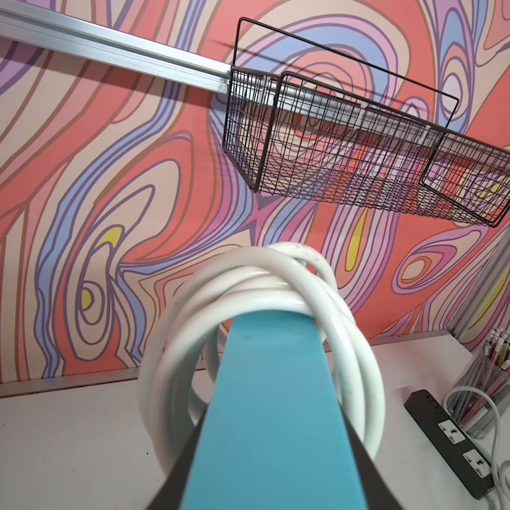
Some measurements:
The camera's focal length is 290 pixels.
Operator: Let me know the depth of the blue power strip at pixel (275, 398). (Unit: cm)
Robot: 7
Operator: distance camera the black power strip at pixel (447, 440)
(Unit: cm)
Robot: 49
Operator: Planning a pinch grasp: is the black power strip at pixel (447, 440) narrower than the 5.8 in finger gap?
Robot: Yep.
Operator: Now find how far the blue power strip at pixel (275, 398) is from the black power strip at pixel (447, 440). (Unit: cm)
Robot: 59
